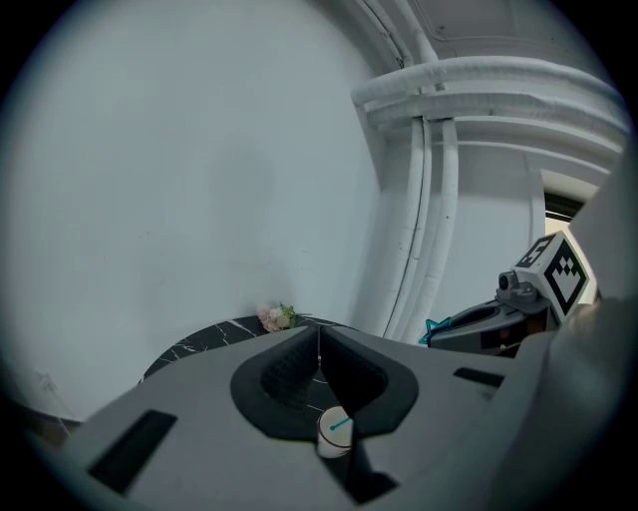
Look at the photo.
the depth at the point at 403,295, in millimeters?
771 millimeters
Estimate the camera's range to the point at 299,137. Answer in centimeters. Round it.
56 centimeters
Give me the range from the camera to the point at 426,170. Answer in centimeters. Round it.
70 centimeters
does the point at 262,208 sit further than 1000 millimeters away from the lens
No
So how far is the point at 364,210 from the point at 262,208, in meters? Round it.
0.72 meters
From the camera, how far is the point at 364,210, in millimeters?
1009 millimeters
